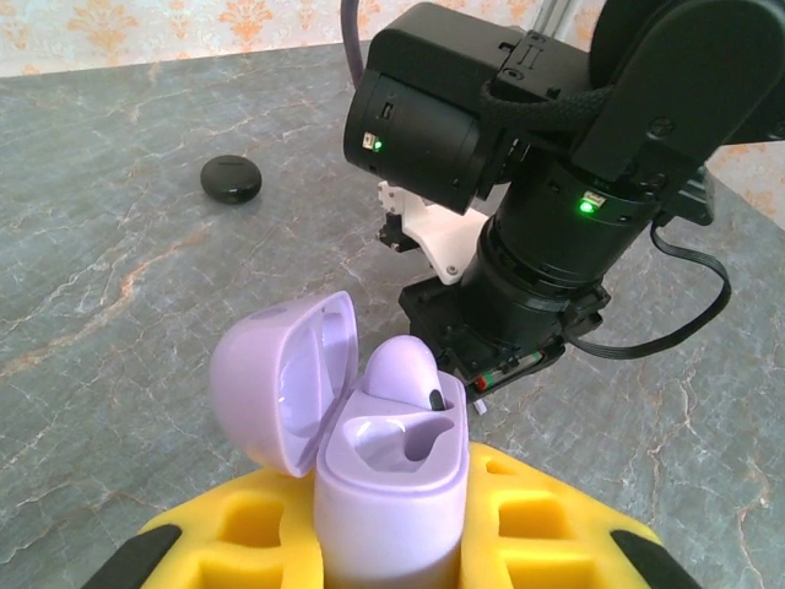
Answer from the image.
Q: With view-space z negative in front of the camera, would the disc or the earbud at (404, 369) have a z of smaller magnitude? Pick the disc or the earbud at (404, 369).
(A) the disc
(B) the earbud
A: B
Q: The arm nudges the earbud at (404, 369) directly toward the disc. In which image direction does the earbud at (404, 369) move, right or left?
(A) left
(B) right
A: A
Q: If the disc were nudged slightly to the right from the camera's view, would the disc and the earbud at (404, 369) end up further apart or closer together?
(A) further apart
(B) closer together
A: B
Q: Moving your eyes downward from the top of the picture, which do you hit first: the disc or the earbud at (404, 369)?
(A) the disc
(B) the earbud
A: A
Q: Rejecting the object shown higher in the frame, which of the earbud at (404, 369) or the disc would be chosen?
(A) the earbud
(B) the disc
A: A
Q: If depth keying removed only the more distant of the earbud at (404, 369) and the disc, would the disc disappear from the picture?
(A) no
(B) yes
A: B
